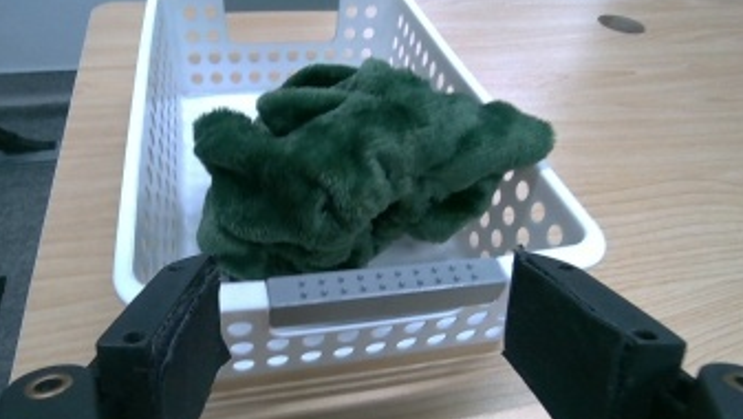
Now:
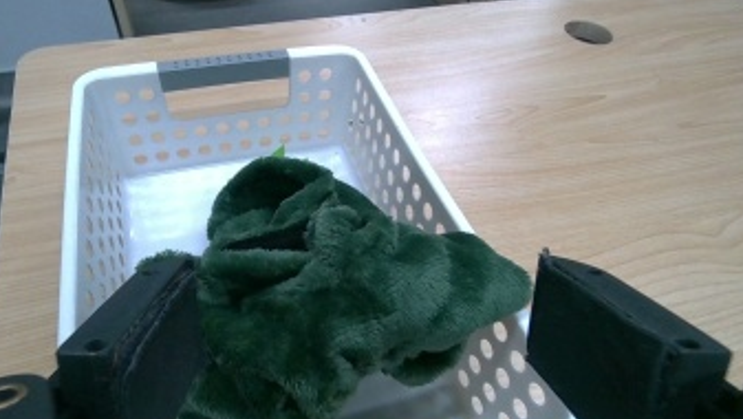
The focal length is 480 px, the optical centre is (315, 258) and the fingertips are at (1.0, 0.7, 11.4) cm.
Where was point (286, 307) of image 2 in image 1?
[330, 124]
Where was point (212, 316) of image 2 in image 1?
[261, 138]
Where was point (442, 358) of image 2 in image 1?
[465, 203]
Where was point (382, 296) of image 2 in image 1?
[417, 110]
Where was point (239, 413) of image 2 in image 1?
[278, 222]
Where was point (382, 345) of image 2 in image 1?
[414, 159]
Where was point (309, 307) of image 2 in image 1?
[350, 123]
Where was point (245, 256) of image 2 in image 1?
[296, 93]
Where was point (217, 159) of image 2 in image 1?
[265, 88]
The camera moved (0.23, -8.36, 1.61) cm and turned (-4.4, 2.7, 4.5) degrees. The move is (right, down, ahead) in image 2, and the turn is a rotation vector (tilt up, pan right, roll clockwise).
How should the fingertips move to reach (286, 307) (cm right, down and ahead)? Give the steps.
In image 1: (330, 124)
Lens distortion: small
Without the rotation = (330, 124) rotated by (4.4, -2.7, -4.5) degrees = (295, 83)
Disparity in y = 83 - 307 = -224 px
Pixels from centre = 83 - 258 = -175 px
Depth = (focal length * move down - pixels from centre * move ahead) / disparity = (480 * (-8.36) - (-175) * 1.61) / (-224) = (-4012.8 - (-281.75)) / (-224) = -3731.05 / (-224) = 16.7 cm
Right of the camera = (x - centre x) * depth / focal length = (286 - 315) * 16.7 / 480 = -1.0 cm
Down from the camera = (y - centre y) * depth / focal length = (307 - 258) * 16.7 / 480 = 1.7 cm
From the fingertips = (right, down, depth) - fingertips = (-1.0, 1.7, 16.7) - (1.0, 0.7, 11.4) = (-2.0, 1.0, 5.3) cm
Would the fingertips close on that exact spot? no
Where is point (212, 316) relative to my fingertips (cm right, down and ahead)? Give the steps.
In image 1: (261, 138)
Lens distortion: small
Without the rotation = (261, 138) rotated by (4.4, -2.7, -4.5) degrees = (225, 103)
Disparity in y = 103 - 316 = -213 px
Pixels from centre = 103 - 258 = -155 px
Depth = (focal length * move down - pixels from centre * move ahead) / disparity = (480 * (-8.36) - (-155) * 1.61) / (-213) = (-4012.8 - (-249.55)) / (-213) = -3763.25 / (-213) = 17.7 cm
Right of the camera = (x - centre x) * depth / focal length = (212 - 315) * 17.7 / 480 = -3.8 cm
Down from the camera = (y - centre y) * depth / focal length = (316 - 258) * 17.7 / 480 = 2.1 cm
From the fingertips = (right, down, depth) - fingertips = (-3.8, 2.1, 17.7) - (1.0, 0.7, 11.4) = (-4.8, 1.4, 6.3) cm
Would the fingertips close on that exact spot? no
